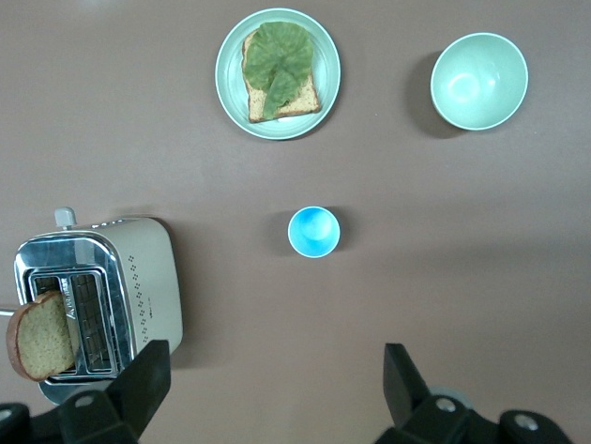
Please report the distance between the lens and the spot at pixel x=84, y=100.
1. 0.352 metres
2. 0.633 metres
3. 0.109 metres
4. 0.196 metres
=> 2
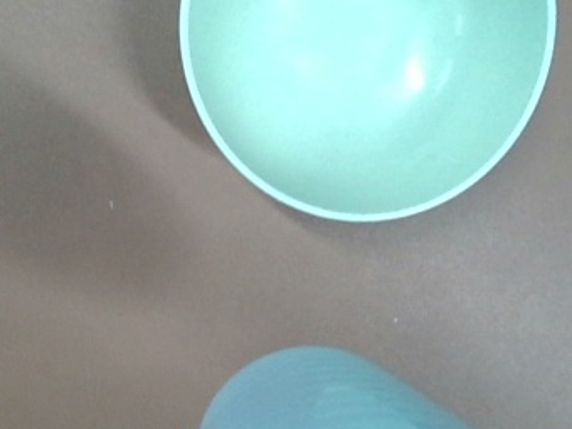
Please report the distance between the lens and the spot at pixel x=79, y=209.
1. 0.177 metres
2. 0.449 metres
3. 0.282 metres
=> 3
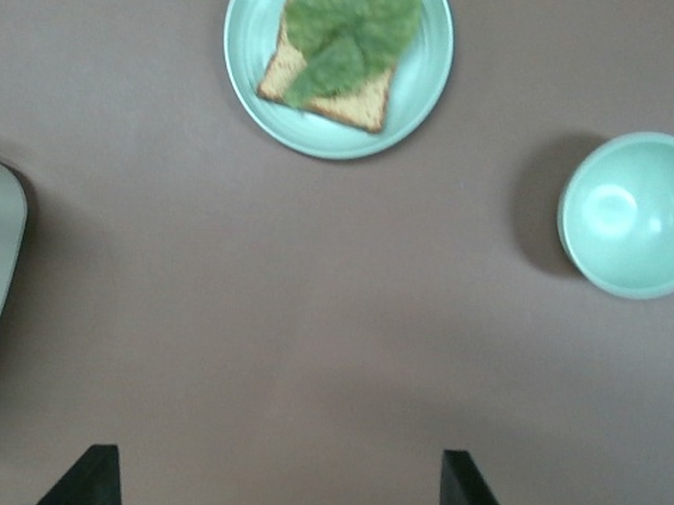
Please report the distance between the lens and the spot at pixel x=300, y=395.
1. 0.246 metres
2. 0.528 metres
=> 2
